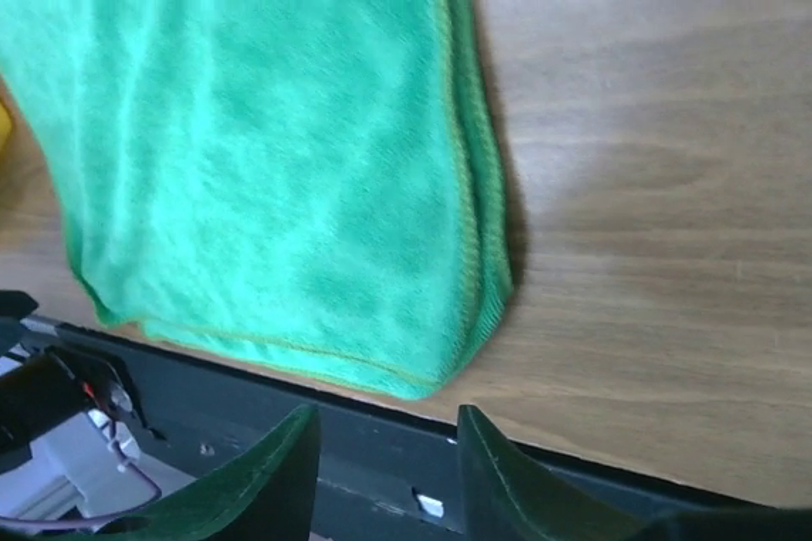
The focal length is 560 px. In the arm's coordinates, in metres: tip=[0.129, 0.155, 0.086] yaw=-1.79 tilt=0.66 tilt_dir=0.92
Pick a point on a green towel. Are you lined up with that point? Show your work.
Green towel: at (278, 178)
Spot straight below the gripper: (504, 308)
Error right in the picture ≈ -0.103 m
Error up in the picture ≈ 0.027 m
Picture right, in the arm's axes = (cos(yaw), sin(yaw)) = (cos(-1.79), sin(-1.79)) = (-0.217, -0.976)
Picture up, in the arm's axes = (-sin(yaw), cos(yaw)) = (0.976, -0.217)
Move = error right · picture right + error up · picture up = -0.103 · (-0.217, -0.976) + 0.027 · (0.976, -0.217) = (0.049, 0.095) m
Target = tip + move = (0.129, 0.155) + (0.049, 0.095) = (0.178, 0.250) m
Length of the move = √(0.049² + 0.095²) = 0.107 m
Lined up (within 0.02 m)? 0.107 ≥ 0.02, so no
